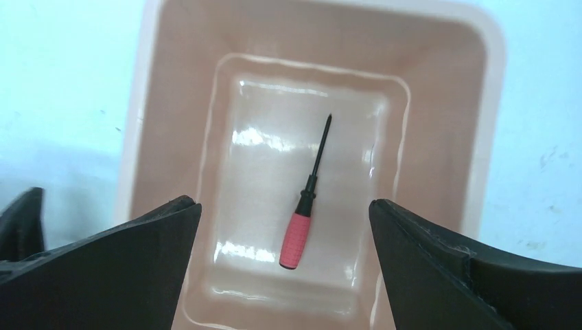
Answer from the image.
closest to fingertips between the screwdriver located at (307,199) and the salmon-pink bin located at (480,124) = The salmon-pink bin.
